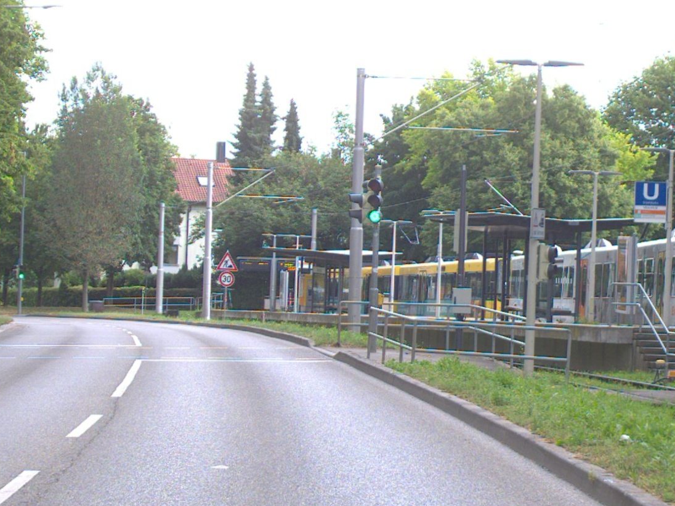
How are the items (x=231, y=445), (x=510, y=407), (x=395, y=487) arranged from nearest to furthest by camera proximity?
(x=395, y=487) < (x=231, y=445) < (x=510, y=407)

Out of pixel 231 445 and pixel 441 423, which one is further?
pixel 441 423

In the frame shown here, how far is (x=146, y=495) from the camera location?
13794mm

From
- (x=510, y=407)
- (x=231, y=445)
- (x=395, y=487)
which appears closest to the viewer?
(x=395, y=487)

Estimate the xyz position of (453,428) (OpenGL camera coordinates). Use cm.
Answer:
(107, -161, -1947)

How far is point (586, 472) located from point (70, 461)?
4014mm

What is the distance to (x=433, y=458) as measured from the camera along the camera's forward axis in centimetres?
1641

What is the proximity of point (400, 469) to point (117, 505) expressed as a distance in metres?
2.86

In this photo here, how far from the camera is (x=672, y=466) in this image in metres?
13.8

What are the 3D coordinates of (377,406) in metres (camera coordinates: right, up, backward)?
(0.42, -1.63, -22.46)

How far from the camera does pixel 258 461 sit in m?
16.1

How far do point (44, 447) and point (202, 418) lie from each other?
3551 mm

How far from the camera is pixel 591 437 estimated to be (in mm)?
15829

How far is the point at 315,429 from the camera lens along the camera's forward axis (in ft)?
62.5

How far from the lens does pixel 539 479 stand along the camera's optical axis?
587 inches

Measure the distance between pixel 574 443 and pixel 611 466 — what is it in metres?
1.63

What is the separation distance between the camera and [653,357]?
44430 mm

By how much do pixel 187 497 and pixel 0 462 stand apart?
253 cm

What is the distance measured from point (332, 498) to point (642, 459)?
2223mm

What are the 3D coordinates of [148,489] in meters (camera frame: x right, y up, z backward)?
(-1.27, -1.58, -14.13)

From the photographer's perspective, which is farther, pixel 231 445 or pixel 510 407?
pixel 510 407

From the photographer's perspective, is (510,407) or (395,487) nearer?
(395,487)

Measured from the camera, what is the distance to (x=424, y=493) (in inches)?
549
